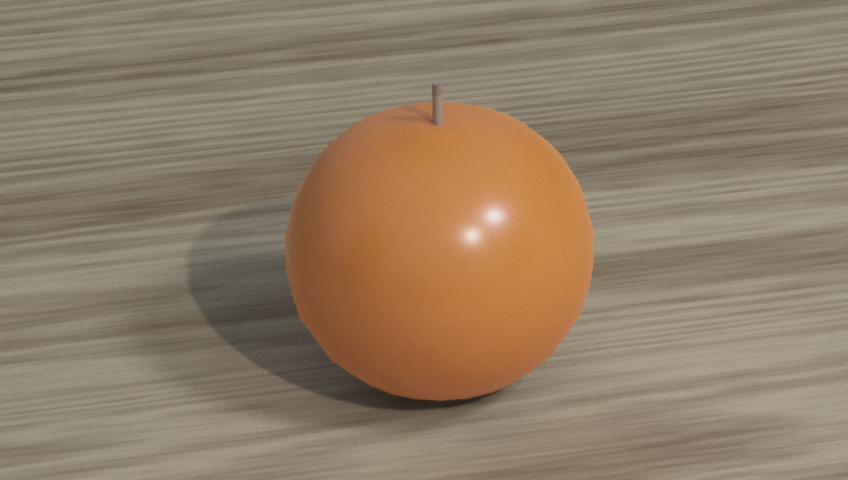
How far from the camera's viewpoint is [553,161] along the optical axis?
2.195 feet

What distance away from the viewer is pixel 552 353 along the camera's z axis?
67.7 centimetres

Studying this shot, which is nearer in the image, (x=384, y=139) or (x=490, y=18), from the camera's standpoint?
(x=384, y=139)

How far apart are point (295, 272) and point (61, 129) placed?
160mm

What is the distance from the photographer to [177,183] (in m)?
0.78

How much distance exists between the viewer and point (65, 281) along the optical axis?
28.98 inches

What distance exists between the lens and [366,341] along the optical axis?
2.157 ft

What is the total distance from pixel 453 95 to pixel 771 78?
0.09 meters

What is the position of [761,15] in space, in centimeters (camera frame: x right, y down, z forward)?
(9.8, -6.5, 86.6)

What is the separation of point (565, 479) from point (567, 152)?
0.16 meters

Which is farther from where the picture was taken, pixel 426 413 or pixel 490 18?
pixel 490 18

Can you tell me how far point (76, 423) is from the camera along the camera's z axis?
67.9 cm

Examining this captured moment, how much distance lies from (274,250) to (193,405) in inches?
2.91

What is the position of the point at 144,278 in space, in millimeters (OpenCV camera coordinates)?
(-69, 10, 737)

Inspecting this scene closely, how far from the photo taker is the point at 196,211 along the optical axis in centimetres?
76.7

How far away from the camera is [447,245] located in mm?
646

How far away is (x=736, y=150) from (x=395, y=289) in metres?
0.17

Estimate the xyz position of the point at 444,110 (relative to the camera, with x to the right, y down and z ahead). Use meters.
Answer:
(0.005, -0.029, 0.672)

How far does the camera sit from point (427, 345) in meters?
0.65

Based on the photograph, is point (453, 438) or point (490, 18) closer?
point (453, 438)

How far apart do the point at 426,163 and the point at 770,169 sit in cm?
15.8
